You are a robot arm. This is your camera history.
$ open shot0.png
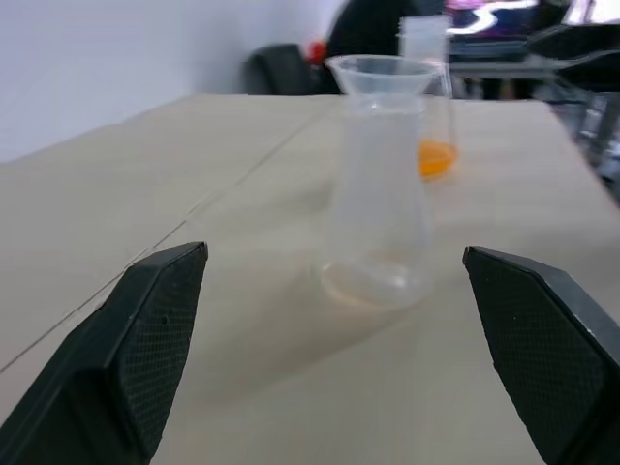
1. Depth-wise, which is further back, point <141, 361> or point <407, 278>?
Looks like point <407, 278>.
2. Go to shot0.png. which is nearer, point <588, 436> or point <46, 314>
Point <588, 436> is closer.
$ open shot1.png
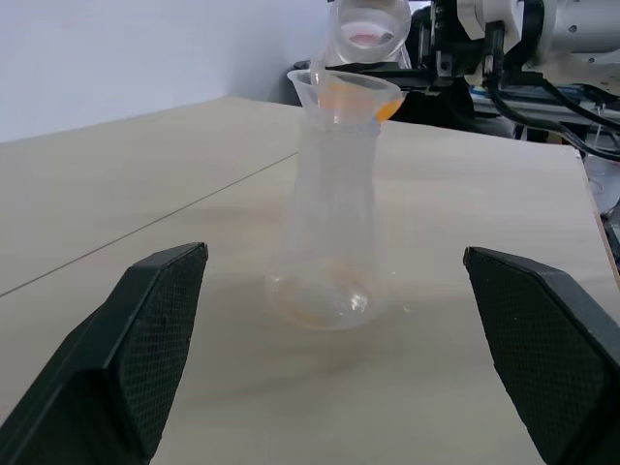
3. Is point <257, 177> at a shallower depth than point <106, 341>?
No.
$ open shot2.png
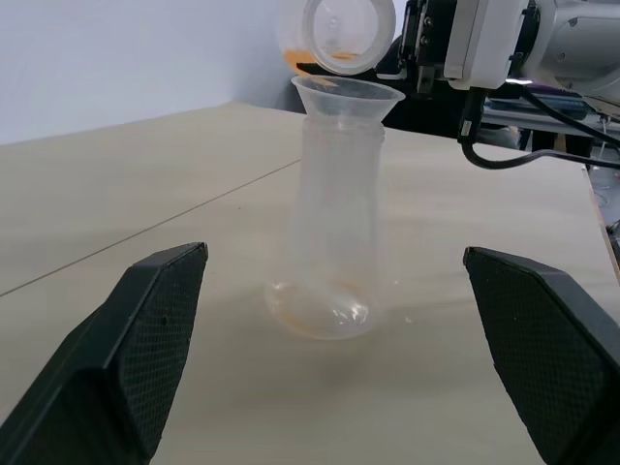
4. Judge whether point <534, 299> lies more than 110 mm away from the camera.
No.
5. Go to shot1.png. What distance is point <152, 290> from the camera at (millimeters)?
I'd say 68 mm.
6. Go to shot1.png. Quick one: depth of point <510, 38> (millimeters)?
Roughly 239 mm.
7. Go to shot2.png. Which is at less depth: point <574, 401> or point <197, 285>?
Point <574, 401> is closest.
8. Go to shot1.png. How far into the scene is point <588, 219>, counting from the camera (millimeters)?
411 mm from the camera.
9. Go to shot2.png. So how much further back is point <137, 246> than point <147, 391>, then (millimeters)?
Point <137, 246> is 249 mm farther back.
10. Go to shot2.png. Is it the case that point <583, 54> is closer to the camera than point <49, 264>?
Yes.
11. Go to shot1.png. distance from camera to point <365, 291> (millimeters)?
Close to 265 mm.
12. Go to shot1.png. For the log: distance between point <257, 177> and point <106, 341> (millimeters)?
About 420 mm.
